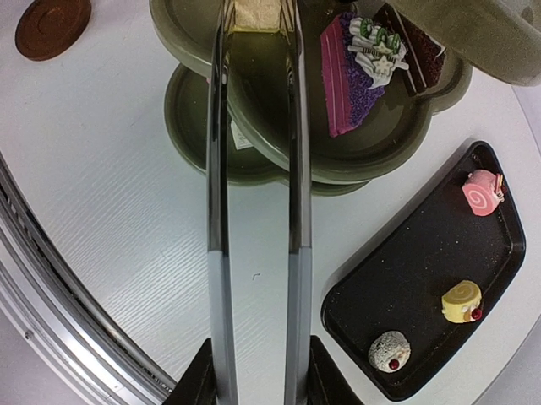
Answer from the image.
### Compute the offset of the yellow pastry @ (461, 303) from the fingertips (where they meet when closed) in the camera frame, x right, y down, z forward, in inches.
(10.3, 3.2, 8.5)

